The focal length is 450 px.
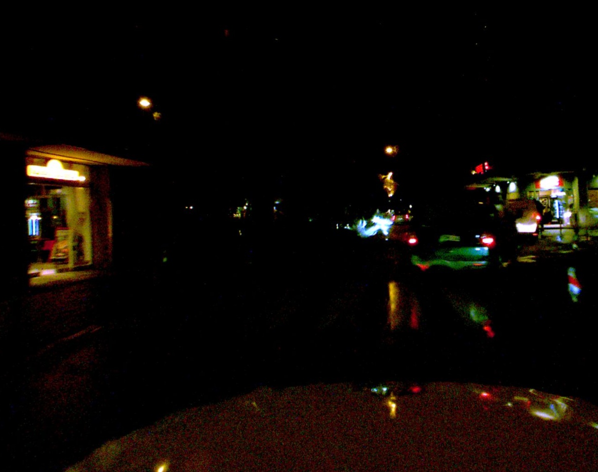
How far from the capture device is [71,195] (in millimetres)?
13158

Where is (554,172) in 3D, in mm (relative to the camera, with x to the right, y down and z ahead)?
(16109, -3870, 25855)

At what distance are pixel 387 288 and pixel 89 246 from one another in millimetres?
9004

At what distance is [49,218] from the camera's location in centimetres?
1305

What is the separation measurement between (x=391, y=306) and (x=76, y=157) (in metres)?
9.14

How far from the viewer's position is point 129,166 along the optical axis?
14201 mm

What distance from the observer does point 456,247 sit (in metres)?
8.86

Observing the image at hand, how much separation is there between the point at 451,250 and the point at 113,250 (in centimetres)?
958

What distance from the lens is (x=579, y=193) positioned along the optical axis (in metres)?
24.2

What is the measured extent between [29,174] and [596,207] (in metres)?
26.4

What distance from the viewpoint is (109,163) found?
45.0ft

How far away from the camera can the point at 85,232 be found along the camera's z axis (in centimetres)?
1373

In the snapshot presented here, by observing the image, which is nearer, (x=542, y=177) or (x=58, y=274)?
(x=58, y=274)

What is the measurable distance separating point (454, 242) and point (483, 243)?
0.60 meters

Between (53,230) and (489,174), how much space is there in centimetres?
2428

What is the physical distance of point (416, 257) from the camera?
930cm

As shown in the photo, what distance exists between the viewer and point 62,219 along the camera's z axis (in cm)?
1297

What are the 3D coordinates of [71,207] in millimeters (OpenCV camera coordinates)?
(-5812, -772, 13175)

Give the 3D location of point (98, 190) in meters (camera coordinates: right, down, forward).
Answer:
(-5.43, -1.28, 13.80)
